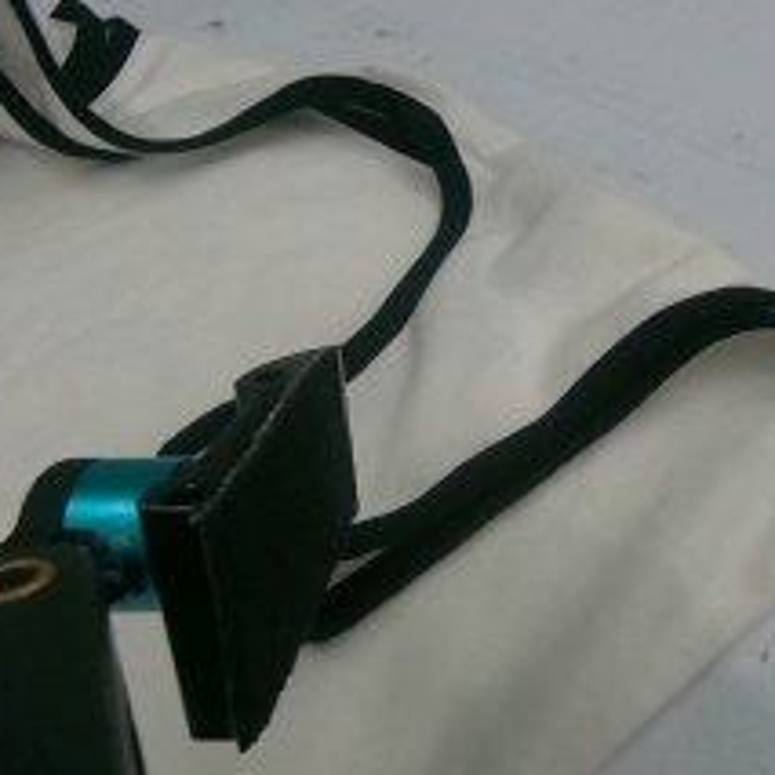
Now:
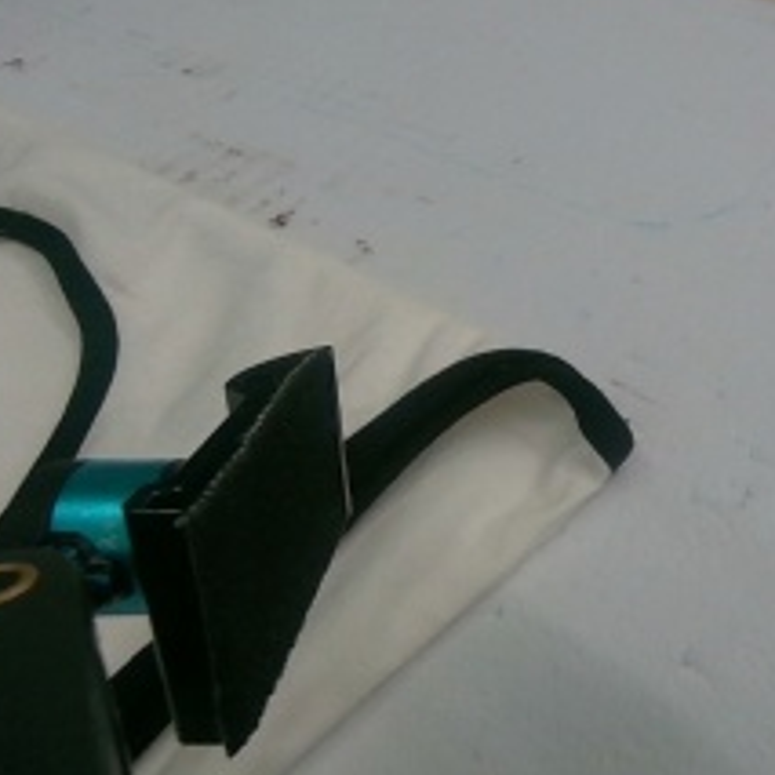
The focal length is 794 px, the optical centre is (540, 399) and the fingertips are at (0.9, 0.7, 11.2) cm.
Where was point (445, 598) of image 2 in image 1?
[707, 633]
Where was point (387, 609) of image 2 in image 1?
[650, 642]
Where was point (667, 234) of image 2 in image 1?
out of view
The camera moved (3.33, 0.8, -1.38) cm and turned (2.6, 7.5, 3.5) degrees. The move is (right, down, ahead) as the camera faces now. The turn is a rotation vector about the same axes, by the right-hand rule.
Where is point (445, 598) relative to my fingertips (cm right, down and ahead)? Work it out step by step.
In image 1: (707, 633)
Lens distortion: small
With the camera's turn undone = (707, 633) rotated by (-2.6, -7.5, -3.5) degrees = (617, 660)
Shift in x = 617 - 445 = 172 px
Pixels from centre = 617 - 540 = 77 px
Depth = (focal length * move right - pixels from centre * move ahead) / shift = (794 * 3.33 - 77 * (-1.38)) / 172 = (2644.02 - (-106.26)) / 172 = 2750.28 / 172 = 16.0 cm
Right of the camera = (x - centre x) * depth / focal length = (445 - 540) * 16.0 / 794 = -1.9 cm
Down from the camera = (y - centre y) * depth / focal length = (598 - 399) * 16.0 / 794 = 4.0 cm
Offset = (right, down, depth) - fingertips = (-1.9, 4.0, 16.0) - (0.9, 0.7, 11.2) = (-2.8, 3.3, 4.8) cm
Between the fingers? no
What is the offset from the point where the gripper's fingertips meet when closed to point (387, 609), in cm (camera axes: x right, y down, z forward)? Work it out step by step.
In image 1: (650, 642)
Lens distortion: small
With the camera's turn undone = (650, 642) rotated by (-2.6, -7.5, -3.5) degrees = (562, 675)
Shift in x = 562 - 387 = 175 px
Pixels from centre = 562 - 540 = 22 px
Depth = (focal length * move right - pixels from centre * move ahead) / shift = (794 * 3.33 - 22 * (-1.38)) / 175 = (2644.02 - (-30.36)) / 175 = 2674.38 / 175 = 15.3 cm
Right of the camera = (x - centre x) * depth / focal length = (387 - 540) * 15.3 / 794 = -2.9 cm
Down from the camera = (y - centre y) * depth / focal length = (609 - 399) * 15.3 / 794 = 4.0 cm
Offset = (right, down, depth) - fingertips = (-2.9, 4.0, 15.3) - (0.9, 0.7, 11.2) = (-3.8, 3.3, 4.1) cm
Between the fingers? no
